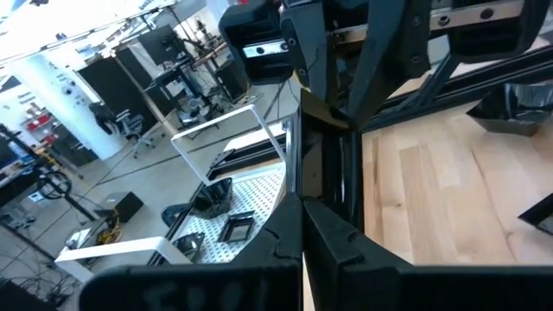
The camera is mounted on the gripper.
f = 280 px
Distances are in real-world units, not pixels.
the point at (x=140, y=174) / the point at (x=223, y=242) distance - 3.92 metres.
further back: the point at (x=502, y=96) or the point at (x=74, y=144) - The point at (x=74, y=144).
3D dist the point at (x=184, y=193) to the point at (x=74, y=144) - 3.11 metres.
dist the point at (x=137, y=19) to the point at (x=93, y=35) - 0.75 metres.
